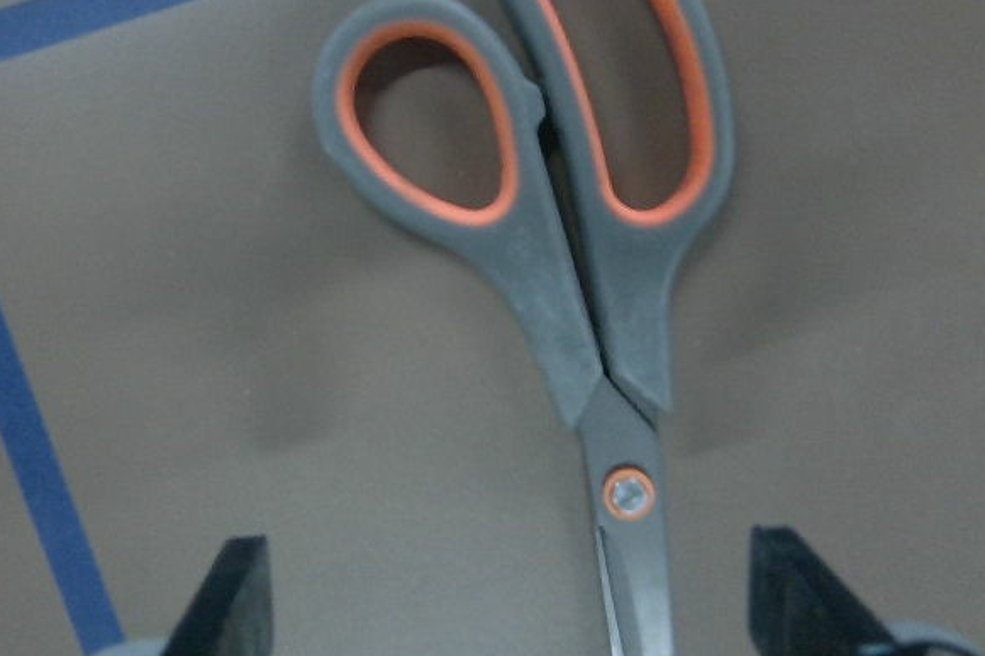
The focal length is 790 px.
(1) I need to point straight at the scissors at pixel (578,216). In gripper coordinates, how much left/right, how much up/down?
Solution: 1.5 cm right and 6.8 cm up
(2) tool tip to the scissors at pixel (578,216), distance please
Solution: around 7.0 cm
